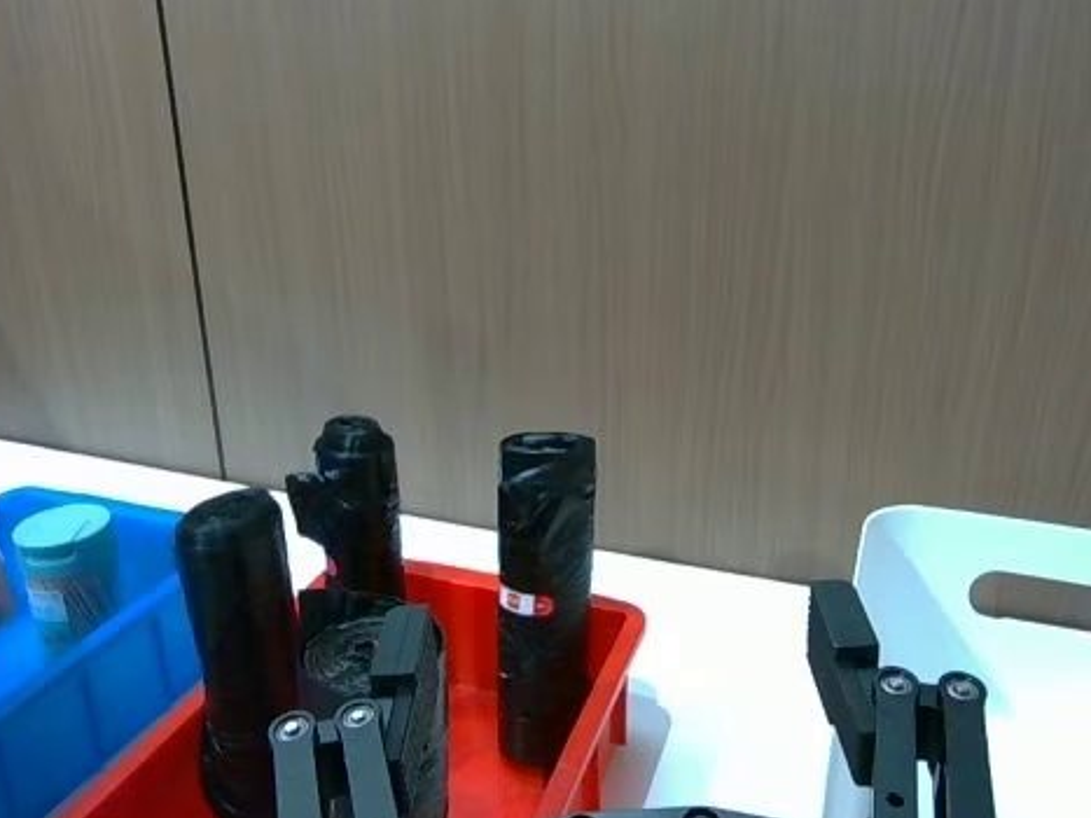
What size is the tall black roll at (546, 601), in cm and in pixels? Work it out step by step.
Real size: about 16.2 cm
Edges: (546, 433), (546, 765)
Apparent size = 765 - 433 = 332 px
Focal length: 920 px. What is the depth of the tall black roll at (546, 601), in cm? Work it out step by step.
Distance = focal length * real size / apparent size = 920 * 16.2 / 332 = 44.9 cm
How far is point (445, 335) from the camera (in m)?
0.64
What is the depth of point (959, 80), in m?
0.49
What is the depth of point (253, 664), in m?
0.37
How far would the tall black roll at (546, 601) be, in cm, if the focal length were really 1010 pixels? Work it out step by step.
Distance = focal length * real size / apparent size = 1010 * 16.2 / 332 = 49.3 cm
